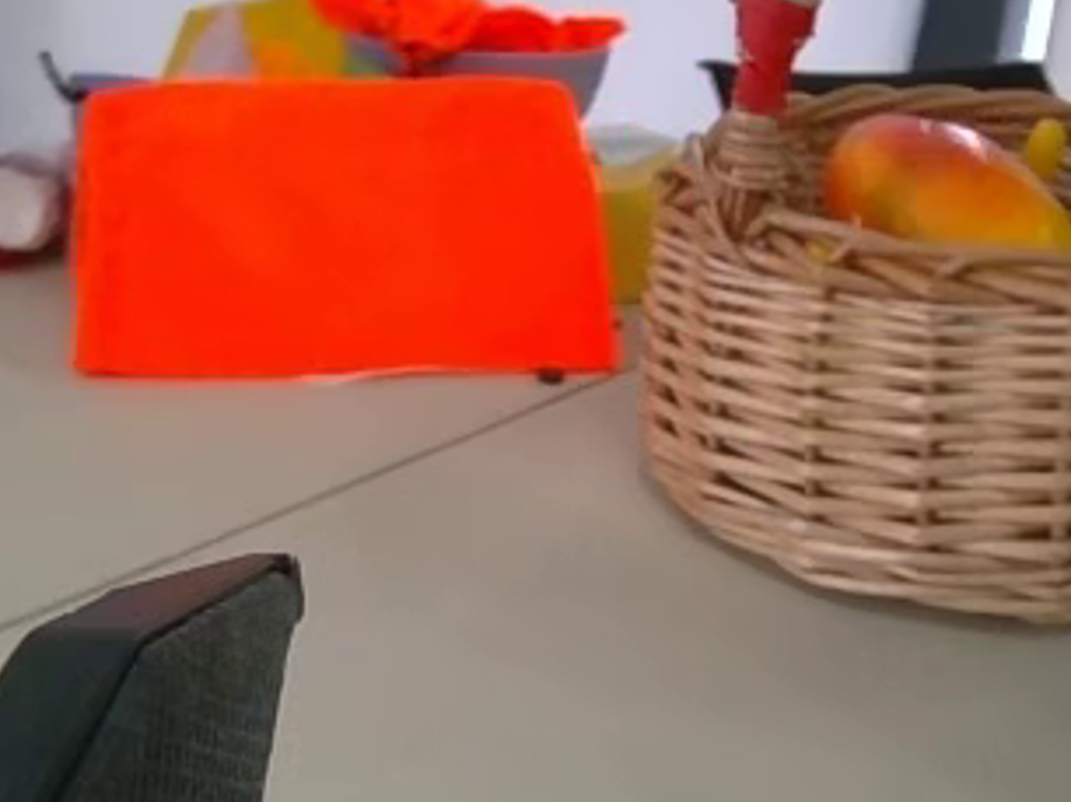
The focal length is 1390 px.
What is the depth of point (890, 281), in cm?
34.6
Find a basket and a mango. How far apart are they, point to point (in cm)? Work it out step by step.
Basket: at (1013, 432), depth ≈ 34.7 cm
Mango: at (936, 183), depth ≈ 40.7 cm
Gap in the image plane ≈ 7.7 cm
Depth gap = 40.7 − 34.7 = 6.0 cm
Straight-line distance = √(gap in the image plane² + depth gap²) = √(7.7² + 6.0²) = 9.8 cm
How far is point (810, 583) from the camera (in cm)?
37.7
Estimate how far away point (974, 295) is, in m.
0.338
